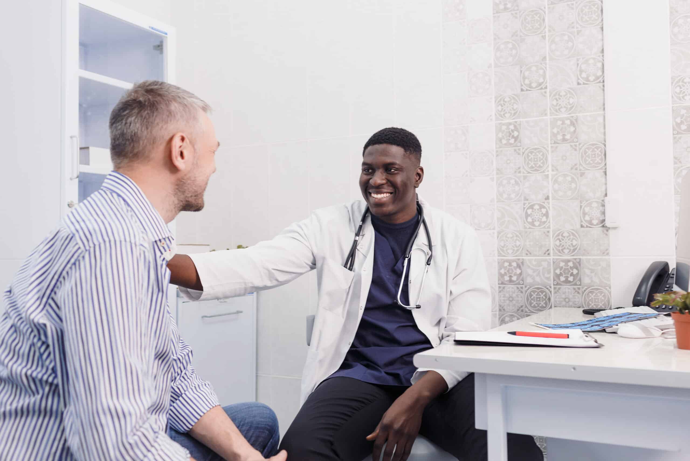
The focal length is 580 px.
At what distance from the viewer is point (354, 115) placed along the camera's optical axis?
2.84m

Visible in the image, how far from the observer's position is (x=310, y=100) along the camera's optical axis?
2.95 meters

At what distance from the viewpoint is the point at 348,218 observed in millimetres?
1975

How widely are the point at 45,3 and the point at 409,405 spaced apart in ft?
6.88

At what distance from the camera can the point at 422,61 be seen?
8.86 ft

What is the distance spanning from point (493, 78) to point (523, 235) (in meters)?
0.70

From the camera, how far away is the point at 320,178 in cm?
290

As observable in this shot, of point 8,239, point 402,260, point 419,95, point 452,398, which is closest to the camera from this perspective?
point 452,398

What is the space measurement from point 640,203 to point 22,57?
2507mm

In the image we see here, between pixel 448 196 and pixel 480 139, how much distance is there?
0.94 feet

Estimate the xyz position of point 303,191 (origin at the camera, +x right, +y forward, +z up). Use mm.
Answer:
(-210, 2943, 200)

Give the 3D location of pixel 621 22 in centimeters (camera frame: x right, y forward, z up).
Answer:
(111, 233, 84)

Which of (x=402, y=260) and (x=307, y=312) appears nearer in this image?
(x=402, y=260)

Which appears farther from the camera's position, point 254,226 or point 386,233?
point 254,226

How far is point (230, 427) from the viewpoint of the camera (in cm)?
121

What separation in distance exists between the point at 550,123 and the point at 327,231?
115cm

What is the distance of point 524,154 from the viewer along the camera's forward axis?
2486 millimetres

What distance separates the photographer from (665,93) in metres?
2.26

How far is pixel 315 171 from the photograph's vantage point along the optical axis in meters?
2.92

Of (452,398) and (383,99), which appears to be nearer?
(452,398)

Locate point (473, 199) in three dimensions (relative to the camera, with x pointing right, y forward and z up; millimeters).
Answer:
(569, 2576, 138)

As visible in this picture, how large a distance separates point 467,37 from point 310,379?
170cm

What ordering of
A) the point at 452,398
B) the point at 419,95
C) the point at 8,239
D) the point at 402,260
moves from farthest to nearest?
the point at 419,95 > the point at 8,239 > the point at 402,260 > the point at 452,398
